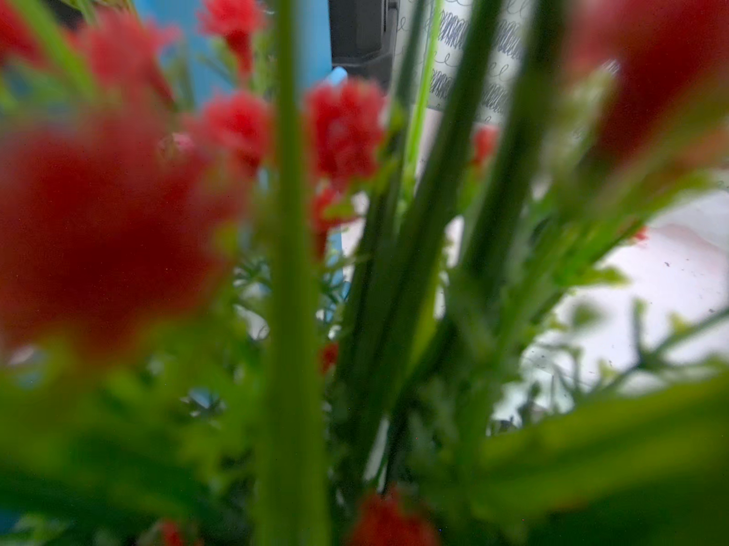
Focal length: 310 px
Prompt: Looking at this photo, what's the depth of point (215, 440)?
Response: It's 6.3 cm away.

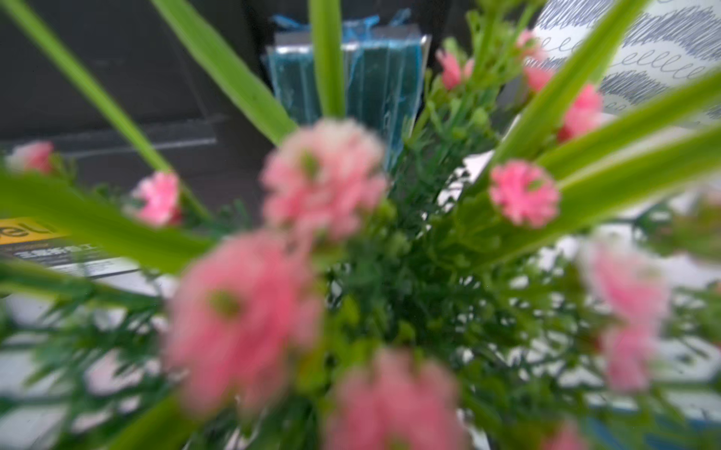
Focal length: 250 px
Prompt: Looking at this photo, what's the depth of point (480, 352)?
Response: It's 8.4 cm away.

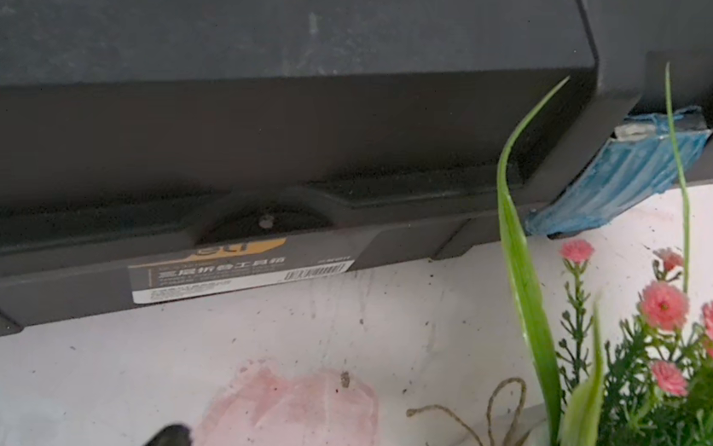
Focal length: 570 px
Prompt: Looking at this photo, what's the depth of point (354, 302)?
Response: It's 28.5 cm away.

